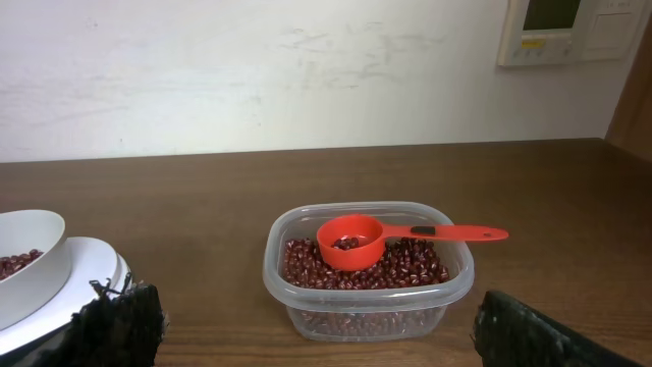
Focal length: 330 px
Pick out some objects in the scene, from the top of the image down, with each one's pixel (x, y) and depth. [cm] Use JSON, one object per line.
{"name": "white wall control panel", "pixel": [535, 32], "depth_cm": 53.6}
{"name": "red measuring scoop", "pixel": [371, 233], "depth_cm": 30.0}
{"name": "white kitchen scale", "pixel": [93, 259], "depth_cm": 31.2}
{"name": "white bowl", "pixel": [23, 293], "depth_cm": 24.4}
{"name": "clear plastic container", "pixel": [328, 315], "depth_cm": 24.7}

